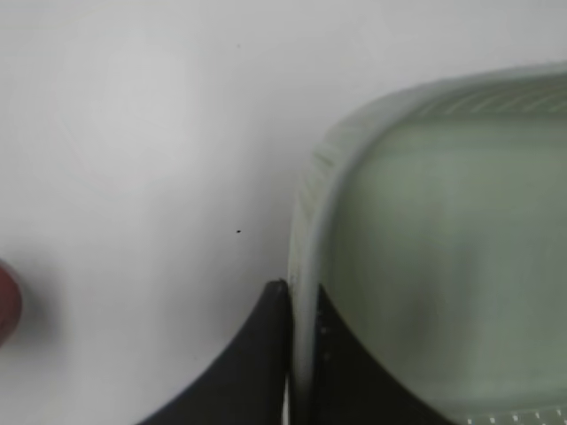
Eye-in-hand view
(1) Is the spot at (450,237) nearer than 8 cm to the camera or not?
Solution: no
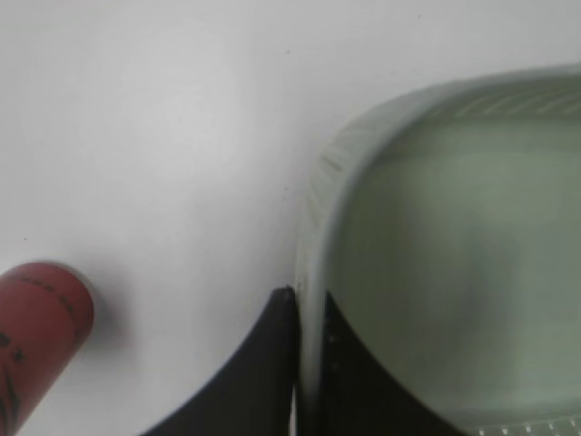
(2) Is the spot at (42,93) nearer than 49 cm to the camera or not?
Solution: yes
